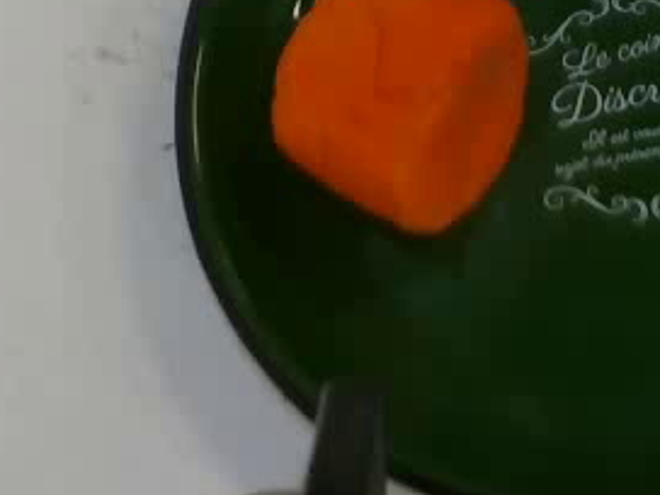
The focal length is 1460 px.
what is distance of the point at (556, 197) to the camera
Around 15.0 in.
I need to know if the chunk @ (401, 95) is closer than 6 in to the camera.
No.
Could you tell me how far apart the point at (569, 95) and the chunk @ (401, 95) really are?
The distance is about 2.5 in.
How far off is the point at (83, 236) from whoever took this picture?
Roughly 16.3 in from the viewpoint.
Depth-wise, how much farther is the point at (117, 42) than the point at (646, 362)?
Roughly 2.5 in.
